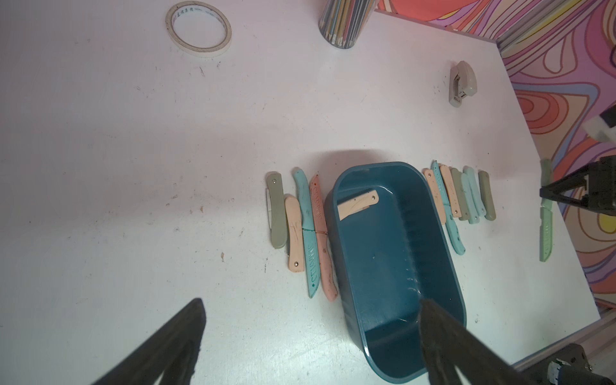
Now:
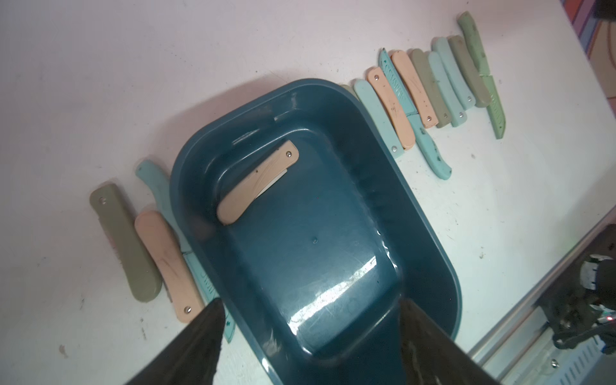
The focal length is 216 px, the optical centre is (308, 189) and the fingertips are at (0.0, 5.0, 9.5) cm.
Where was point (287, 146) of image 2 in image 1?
[373, 193]
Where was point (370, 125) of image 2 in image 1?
[432, 201]
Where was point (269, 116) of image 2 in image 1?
[366, 172]
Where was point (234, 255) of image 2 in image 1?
[339, 242]
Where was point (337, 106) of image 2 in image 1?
[413, 183]
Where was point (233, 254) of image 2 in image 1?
[339, 241]
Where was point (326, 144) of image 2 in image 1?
[394, 200]
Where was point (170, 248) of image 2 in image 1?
[299, 223]
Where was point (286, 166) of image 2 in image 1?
[369, 203]
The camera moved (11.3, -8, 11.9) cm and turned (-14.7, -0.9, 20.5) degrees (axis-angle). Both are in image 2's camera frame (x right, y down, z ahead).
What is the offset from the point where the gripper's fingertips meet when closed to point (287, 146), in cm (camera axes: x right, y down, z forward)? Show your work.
Same point in image 1: (373, 193)
Lens distortion: small
Without the rotation = (373, 193) rotated by (14.7, 0.9, -20.5) degrees = (367, 112)
Disparity in x = 367 - 287 = 80 px
Pixels from centre = 367 - 308 = 59 px
Depth = (focal length * move right - pixels from centre * move ahead) / disparity = (216 * 11.3 - 59 * 11.9) / 80 = (2440.8 - 702.1) / 80 = 1738.7 / 80 = 21.7 cm
Right of the camera ≈ -2.1 cm
Down from the camera ≈ -4.0 cm
From the fingertips = (right, down, depth) - fingertips = (-2.1, -4.0, 21.7) - (0.0, 5.0, 9.5) = (-2.1, -9.0, 12.2) cm
If I closed now, would that point be between the fingertips? no
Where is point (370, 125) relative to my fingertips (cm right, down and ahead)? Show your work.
Same point in image 1: (432, 201)
Lens distortion: small
Without the rotation = (432, 201) rotated by (14.7, 0.9, -20.5) degrees = (428, 98)
Disparity in x = 428 - 370 = 58 px
Pixels from centre = 428 - 308 = 120 px
Depth = (focal length * move right - pixels from centre * move ahead) / disparity = (216 * 11.3 - 120 * 11.9) / 58 = (2440.8 - 1428) / 58 = 1012.8 / 58 = 17.5 cm
Right of the camera ≈ 5.0 cm
Down from the camera ≈ -4.8 cm
From the fingertips = (right, down, depth) - fingertips = (5.0, -4.8, 17.5) - (0.0, 5.0, 9.5) = (5.0, -9.8, 8.0) cm
If I closed now, would that point be between the fingertips? no
